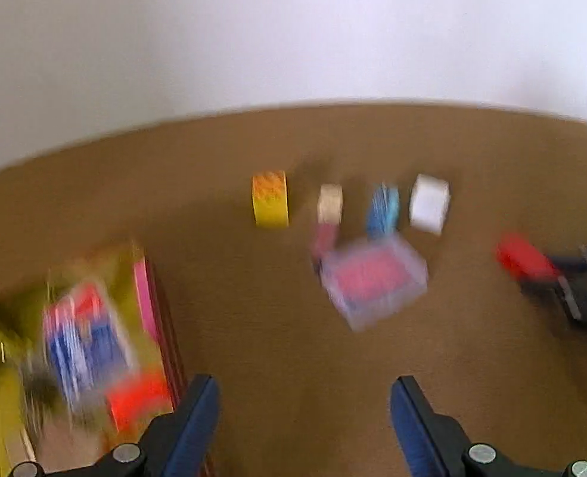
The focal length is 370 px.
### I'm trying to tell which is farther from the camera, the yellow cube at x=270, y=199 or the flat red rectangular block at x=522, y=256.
yellow cube

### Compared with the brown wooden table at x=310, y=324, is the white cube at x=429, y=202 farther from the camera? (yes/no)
yes

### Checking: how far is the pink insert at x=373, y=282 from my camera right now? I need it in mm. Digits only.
260

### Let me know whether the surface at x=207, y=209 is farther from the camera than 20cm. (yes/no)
yes

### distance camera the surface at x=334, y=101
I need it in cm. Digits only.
51.1

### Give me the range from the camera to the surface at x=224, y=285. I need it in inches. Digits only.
10.9

